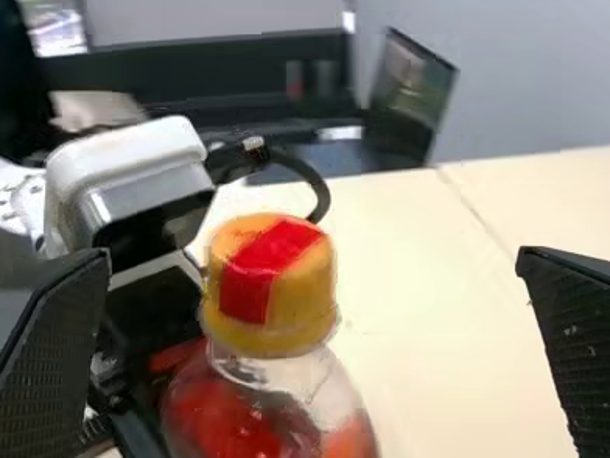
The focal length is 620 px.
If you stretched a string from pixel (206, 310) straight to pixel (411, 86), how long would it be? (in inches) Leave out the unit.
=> 34.3
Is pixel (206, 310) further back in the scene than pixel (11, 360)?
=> Yes
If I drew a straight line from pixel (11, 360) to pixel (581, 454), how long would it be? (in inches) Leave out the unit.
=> 3.0
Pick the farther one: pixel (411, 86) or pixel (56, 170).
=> pixel (411, 86)
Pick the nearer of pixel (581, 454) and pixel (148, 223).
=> pixel (581, 454)
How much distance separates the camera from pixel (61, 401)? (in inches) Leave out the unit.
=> 3.0
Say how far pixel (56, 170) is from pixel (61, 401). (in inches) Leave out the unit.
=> 4.0
